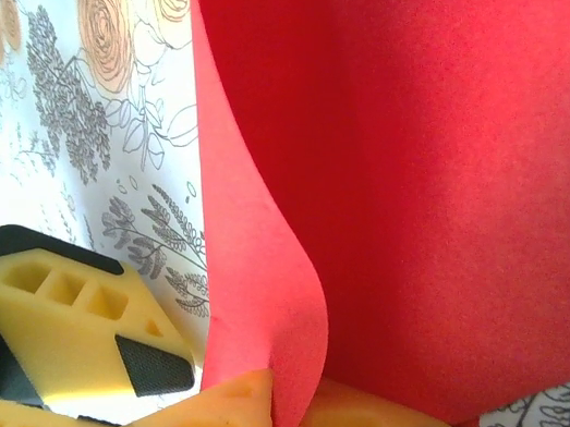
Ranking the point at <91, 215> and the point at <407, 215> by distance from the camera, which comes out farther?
That's the point at <91, 215>.
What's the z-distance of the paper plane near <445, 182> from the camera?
The paper plane near <445, 182> sits about 5.6 centimetres away.
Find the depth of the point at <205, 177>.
Roughly 9.1 centimetres.
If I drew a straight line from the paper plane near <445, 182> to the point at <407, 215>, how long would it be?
It comes to 0.7 centimetres.
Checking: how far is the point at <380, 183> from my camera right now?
Maybe 6.4 centimetres.
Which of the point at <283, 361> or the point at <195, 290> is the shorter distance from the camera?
The point at <283, 361> is closest.
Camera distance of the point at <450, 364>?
Maybe 6.1 centimetres.
